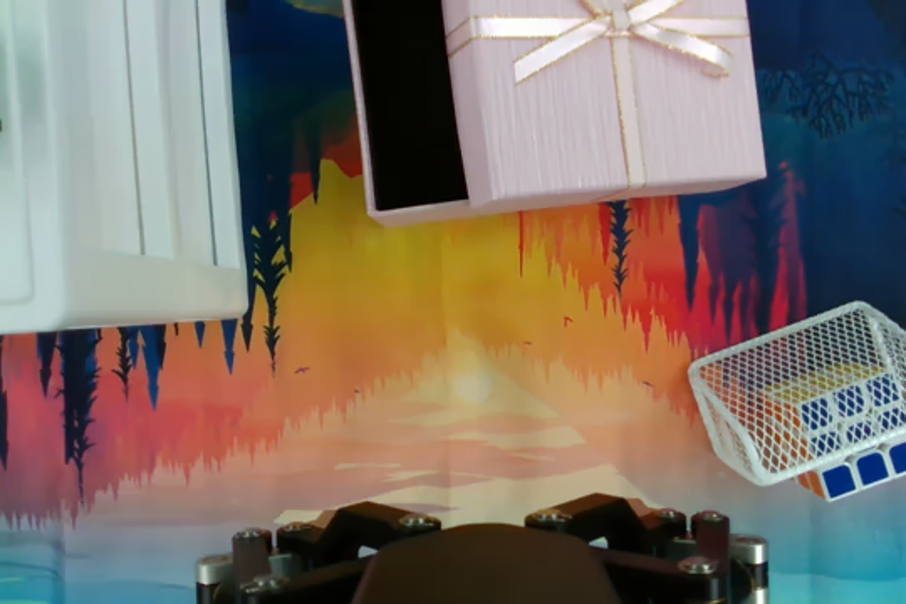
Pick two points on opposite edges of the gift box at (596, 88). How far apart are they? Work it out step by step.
Real size ≈ 19.8 cm
Endpoints: (359, 113), (752, 73)
Size in the image = √((752 − 359)² + (113 − 73)²) = 395 px
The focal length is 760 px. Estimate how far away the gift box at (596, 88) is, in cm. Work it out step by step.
Depth = focal length × real size / size in the image = 760 × 19.8 / 395 = 38.1 cm
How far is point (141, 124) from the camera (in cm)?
32.3
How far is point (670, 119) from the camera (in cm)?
37.1
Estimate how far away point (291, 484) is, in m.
0.444
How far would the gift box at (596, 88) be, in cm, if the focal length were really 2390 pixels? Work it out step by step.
Depth = focal length × real size / size in the image = 2390 × 19.8 / 395 = 119.8 cm
